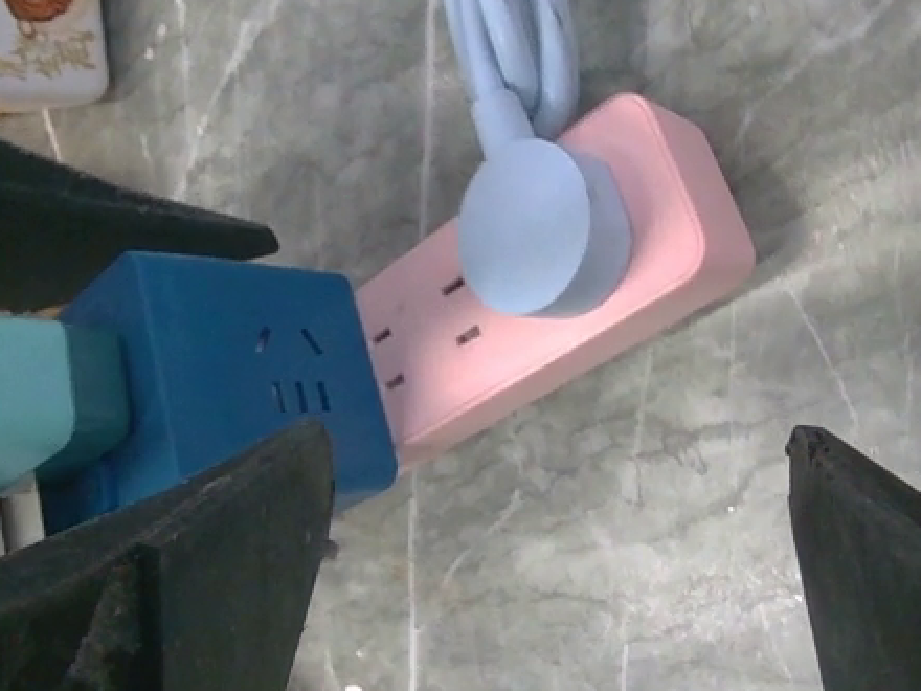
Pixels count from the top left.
<question>Which way should the gripper drift, left or right, to bump into the blue cube socket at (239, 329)?
1) right
2) left</question>
<answer>2</answer>
<question>Suppose two copies of the blue cube socket slid sideways at the same speed in opposite directions. Which way, left or right, is the one that exits the photo first going?
1) left
2) right</question>
<answer>1</answer>
